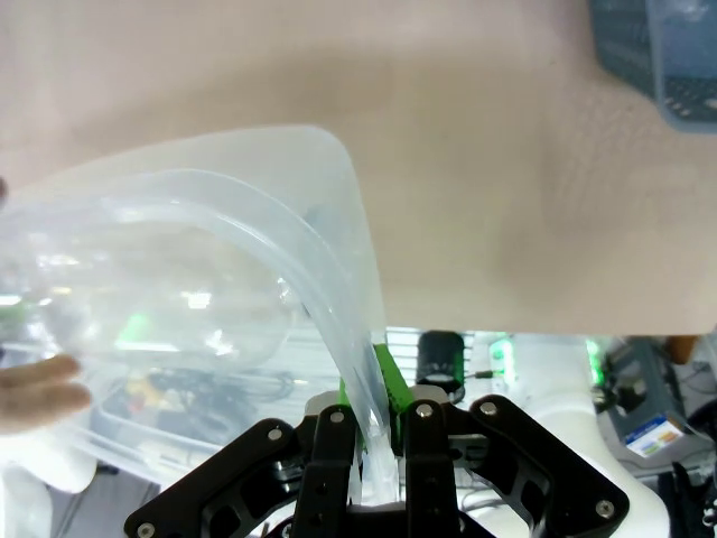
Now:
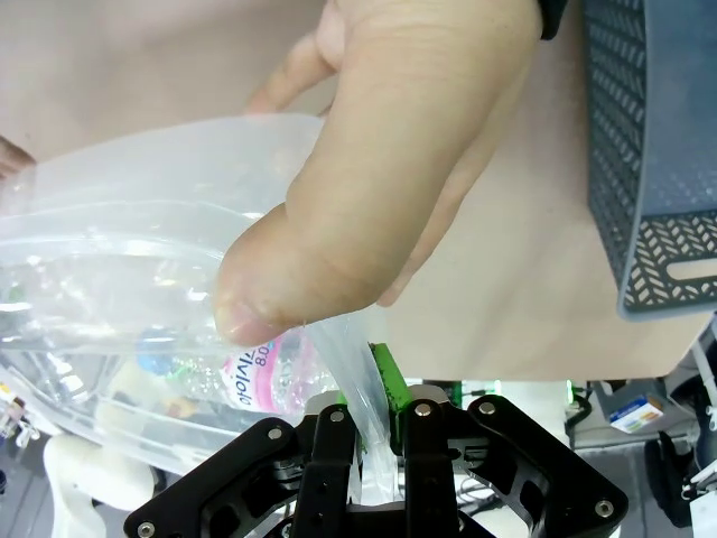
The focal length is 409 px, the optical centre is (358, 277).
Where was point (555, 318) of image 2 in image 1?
[576, 228]
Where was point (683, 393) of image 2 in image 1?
[699, 421]
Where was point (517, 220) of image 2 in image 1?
[516, 74]
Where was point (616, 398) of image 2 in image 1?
[632, 418]
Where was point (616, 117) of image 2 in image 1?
out of view
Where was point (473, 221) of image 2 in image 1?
[463, 74]
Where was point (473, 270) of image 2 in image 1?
[469, 147]
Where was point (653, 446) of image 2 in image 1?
[667, 479]
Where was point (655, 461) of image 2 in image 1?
[670, 493]
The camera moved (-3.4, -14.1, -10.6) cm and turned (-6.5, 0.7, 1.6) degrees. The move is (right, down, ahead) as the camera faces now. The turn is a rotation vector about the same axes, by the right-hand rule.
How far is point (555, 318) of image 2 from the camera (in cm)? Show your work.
Same point in image 1: (576, 228)
Lens distortion: too large to triangulate
Estimated depth ≈ 44.9 cm
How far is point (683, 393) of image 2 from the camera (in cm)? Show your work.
Same point in image 1: (699, 421)
Lens distortion: too large to triangulate
Estimated depth ≈ 188.6 cm
